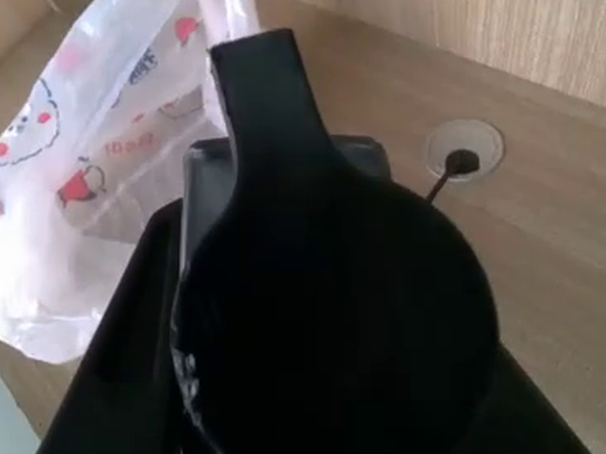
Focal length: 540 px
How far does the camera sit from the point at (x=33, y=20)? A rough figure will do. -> Maybe 683 millimetres.
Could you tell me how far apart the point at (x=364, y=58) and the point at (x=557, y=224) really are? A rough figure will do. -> approx 221 millimetres
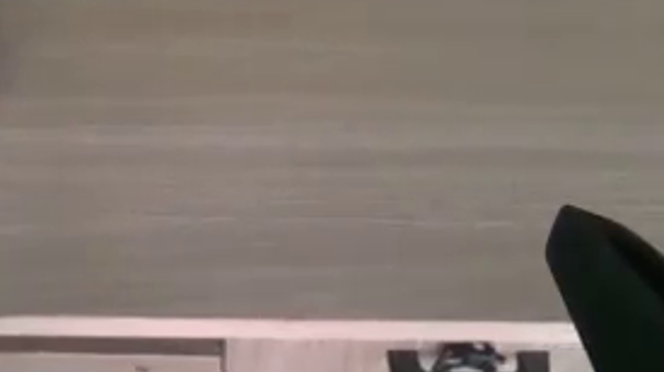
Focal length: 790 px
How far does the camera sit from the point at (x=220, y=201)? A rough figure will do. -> Maybe 464 millimetres.
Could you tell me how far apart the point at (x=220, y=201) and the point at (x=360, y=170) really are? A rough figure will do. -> approx 88 millimetres
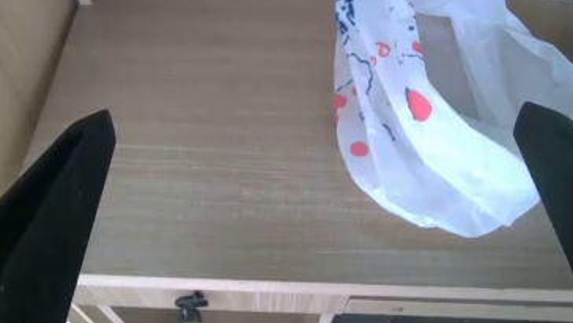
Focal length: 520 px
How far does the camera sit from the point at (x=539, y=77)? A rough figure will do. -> Maybe 507 millimetres.
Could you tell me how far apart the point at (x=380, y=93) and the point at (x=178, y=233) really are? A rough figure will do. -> approx 205 millimetres
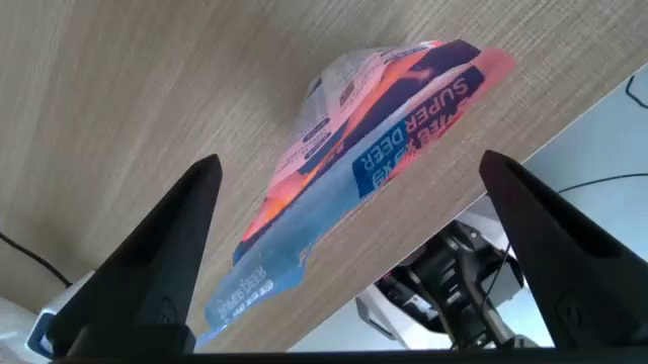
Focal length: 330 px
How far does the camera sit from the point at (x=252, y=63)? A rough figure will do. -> Maybe 252 millimetres.
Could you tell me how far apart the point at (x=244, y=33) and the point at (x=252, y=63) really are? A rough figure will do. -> approx 21 millimetres
